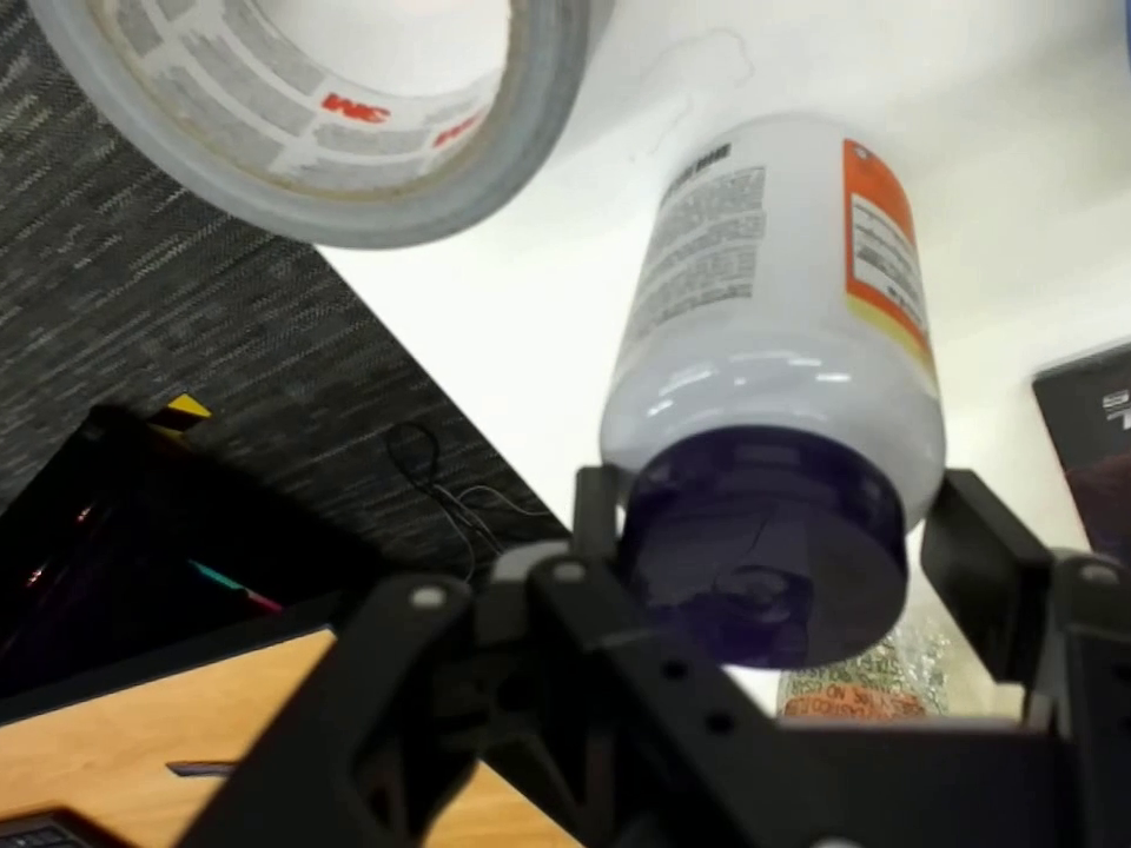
> Need depth of the masking tape from the camera. (in centimeters) Return JSON.
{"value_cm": 18.3}
> Test: the container width greater than 3 cm? Return JSON.
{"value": true}
> How far into the scene is the container, counting from the camera? (in centimeters) Return JSON.
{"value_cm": 15.2}
> Compute the norm of the vector from the masking tape @ column 339, row 224 to the container @ column 786, row 271. (in centimeters) Return JSON.
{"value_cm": 9.5}
